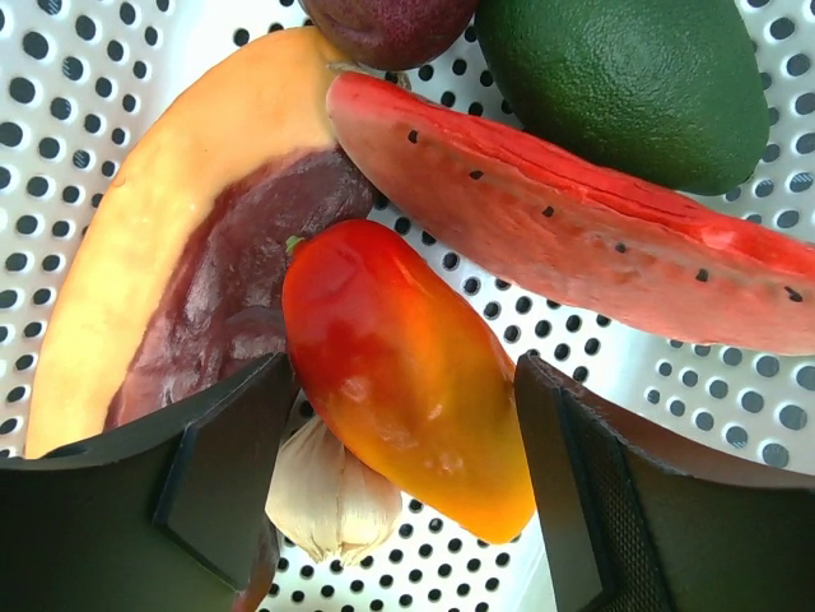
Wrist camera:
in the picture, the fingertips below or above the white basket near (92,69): below
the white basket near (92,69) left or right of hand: left
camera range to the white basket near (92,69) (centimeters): 13.6
